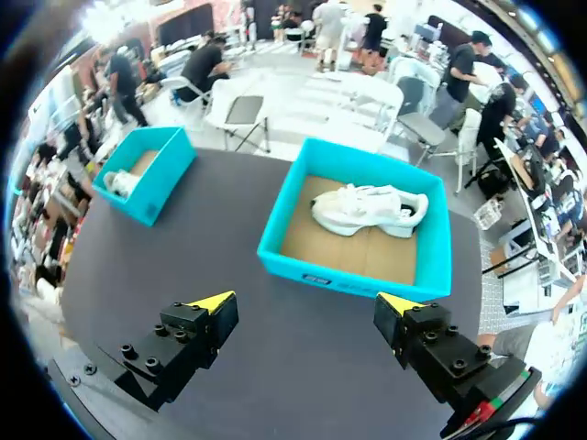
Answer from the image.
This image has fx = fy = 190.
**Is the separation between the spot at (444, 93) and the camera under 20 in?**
Nope.

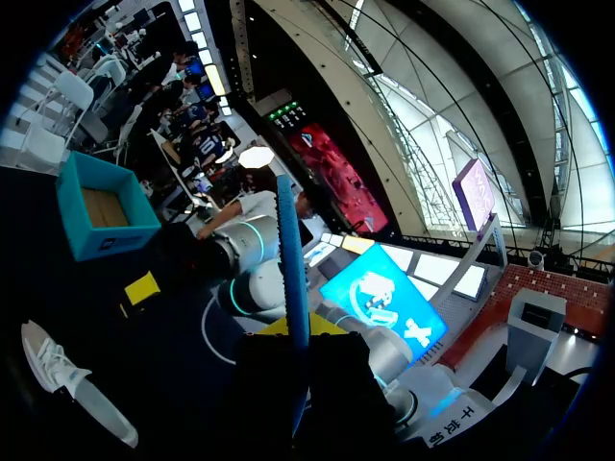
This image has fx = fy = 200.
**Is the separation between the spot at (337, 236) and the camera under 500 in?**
Yep.

